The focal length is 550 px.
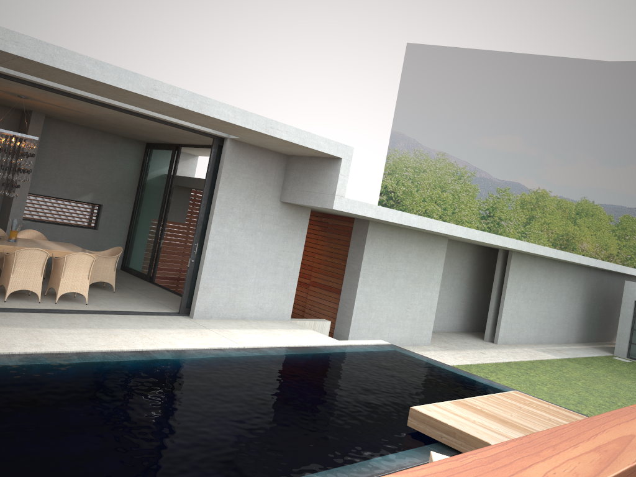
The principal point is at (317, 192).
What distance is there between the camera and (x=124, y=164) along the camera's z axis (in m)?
13.5

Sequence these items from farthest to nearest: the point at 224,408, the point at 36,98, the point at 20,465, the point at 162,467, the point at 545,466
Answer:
the point at 36,98
the point at 224,408
the point at 162,467
the point at 20,465
the point at 545,466

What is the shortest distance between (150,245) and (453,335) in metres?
9.98

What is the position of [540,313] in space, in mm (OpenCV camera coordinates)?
(7785, 4249, 19191)

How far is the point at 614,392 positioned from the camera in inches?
522

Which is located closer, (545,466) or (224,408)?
(545,466)

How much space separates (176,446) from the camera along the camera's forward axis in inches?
181

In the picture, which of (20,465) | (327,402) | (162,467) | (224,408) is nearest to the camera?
(20,465)

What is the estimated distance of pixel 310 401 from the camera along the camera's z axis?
252 inches

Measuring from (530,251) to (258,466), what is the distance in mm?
12256

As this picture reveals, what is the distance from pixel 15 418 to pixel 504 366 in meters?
12.1

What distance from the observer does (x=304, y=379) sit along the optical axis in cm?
724

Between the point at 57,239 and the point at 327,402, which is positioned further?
the point at 57,239

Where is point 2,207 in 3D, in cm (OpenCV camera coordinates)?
(-671, 33, 1168)

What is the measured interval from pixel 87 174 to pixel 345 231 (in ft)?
20.6

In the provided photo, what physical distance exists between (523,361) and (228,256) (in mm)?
9631

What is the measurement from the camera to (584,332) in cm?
2206

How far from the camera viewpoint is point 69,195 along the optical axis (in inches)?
500

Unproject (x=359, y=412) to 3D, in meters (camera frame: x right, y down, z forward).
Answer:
(0.48, 2.54, 6.36)

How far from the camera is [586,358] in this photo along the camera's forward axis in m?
18.0

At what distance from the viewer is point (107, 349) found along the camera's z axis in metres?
6.94

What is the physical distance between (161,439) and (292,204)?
21.8ft
